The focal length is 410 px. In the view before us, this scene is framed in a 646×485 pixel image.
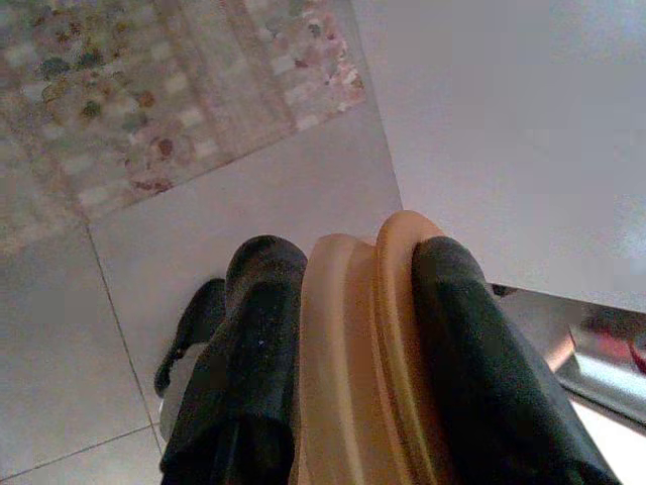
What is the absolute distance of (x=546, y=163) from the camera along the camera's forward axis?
38.1 cm

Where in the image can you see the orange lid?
(363, 354)

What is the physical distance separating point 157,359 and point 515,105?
58.3 centimetres

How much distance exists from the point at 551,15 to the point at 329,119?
1.223 ft

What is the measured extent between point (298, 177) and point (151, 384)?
15.33 inches

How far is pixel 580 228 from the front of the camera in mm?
369

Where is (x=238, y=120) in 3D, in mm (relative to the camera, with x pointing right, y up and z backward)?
(-137, 188, -628)

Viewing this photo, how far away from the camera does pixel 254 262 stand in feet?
0.30

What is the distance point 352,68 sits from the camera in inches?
25.91

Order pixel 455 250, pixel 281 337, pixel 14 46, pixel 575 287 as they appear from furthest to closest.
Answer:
pixel 14 46
pixel 575 287
pixel 455 250
pixel 281 337

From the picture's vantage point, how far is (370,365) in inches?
2.56

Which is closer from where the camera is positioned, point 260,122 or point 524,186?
point 524,186

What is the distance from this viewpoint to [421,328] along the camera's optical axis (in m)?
0.07

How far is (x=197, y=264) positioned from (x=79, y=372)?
0.23 meters

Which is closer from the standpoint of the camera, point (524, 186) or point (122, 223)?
point (524, 186)

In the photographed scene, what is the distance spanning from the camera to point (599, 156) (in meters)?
0.33

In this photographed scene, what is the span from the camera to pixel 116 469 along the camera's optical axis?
0.61 m

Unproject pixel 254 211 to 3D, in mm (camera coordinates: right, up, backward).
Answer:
(-114, 49, -641)
